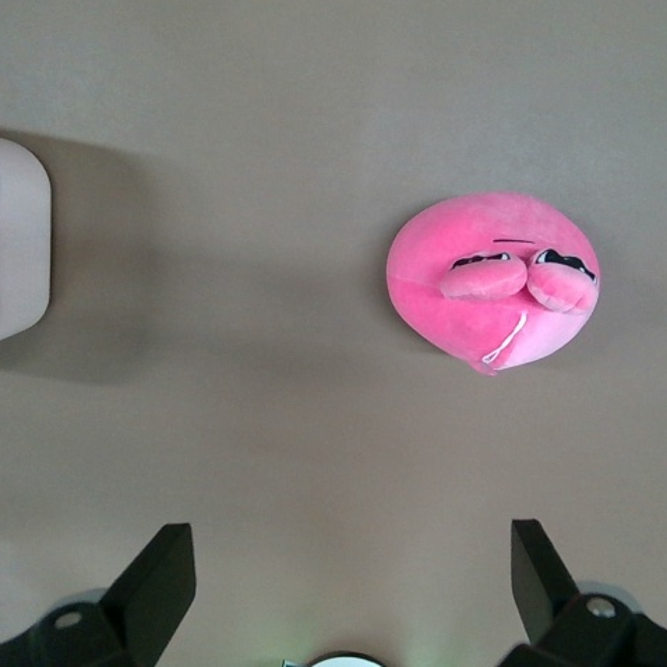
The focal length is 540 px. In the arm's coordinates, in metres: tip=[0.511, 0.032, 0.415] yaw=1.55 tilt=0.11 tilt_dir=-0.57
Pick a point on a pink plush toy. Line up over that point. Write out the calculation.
Pink plush toy: pixel (491, 272)
Spot straight below the gripper: (397, 309)
Error right in the picture: about 0.073 m
Error up in the picture: about 0.055 m
Picture right, in the arm's axes = (cos(yaw), sin(yaw)) = (cos(1.55), sin(1.55)) = (0.021, 1.000)
Picture up, in the arm's axes = (-sin(yaw), cos(yaw)) = (-1.000, 0.021)
Move = error right * picture right + error up * picture up = 0.073 * (0.021, 1.000) + 0.055 * (-1.000, 0.021) = (-0.053, 0.074) m
Target = tip + move = (0.511, 0.032) + (-0.053, 0.074) = (0.458, 0.106) m
Length of the move = sqrt((-0.053)^2 + 0.074^2) = 0.091 m
Lined up before moving (within 0.02 m)? 0.091 >= 0.02, so no
